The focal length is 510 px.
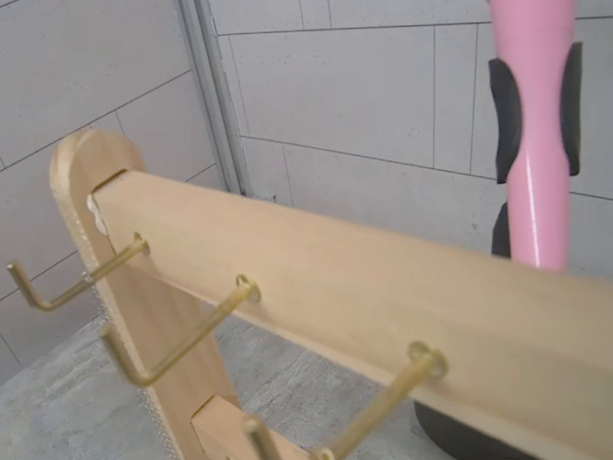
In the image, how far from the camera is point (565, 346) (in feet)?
0.231

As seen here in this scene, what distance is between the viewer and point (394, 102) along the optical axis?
1.794ft

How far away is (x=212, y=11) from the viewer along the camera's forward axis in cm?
66.3

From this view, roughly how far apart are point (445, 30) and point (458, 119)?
70mm

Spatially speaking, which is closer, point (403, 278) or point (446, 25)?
point (403, 278)

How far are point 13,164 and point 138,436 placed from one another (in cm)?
33.4

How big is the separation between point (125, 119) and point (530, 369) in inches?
25.27

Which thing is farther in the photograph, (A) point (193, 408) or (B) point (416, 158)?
(B) point (416, 158)

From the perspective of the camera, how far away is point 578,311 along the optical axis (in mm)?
72

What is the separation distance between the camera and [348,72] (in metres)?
0.569

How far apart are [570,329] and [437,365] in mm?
19

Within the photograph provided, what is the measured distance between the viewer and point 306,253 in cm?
9.6

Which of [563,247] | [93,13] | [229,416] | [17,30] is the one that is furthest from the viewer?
[93,13]

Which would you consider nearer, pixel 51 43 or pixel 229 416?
pixel 229 416

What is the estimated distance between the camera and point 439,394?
0.085 meters

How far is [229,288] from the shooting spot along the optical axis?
11.4 centimetres

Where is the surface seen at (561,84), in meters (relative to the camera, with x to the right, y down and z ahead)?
(0.109, -0.056, 0.263)

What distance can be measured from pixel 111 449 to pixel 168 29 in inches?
18.91

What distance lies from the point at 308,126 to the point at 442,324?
0.573 metres

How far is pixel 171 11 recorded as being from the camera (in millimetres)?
661

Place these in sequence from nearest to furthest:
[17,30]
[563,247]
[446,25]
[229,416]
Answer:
[229,416], [563,247], [446,25], [17,30]

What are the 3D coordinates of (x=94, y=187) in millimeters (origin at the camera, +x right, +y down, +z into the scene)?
(-60, -11, 138)

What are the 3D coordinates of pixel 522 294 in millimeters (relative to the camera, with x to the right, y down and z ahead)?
(29, 9, 76)
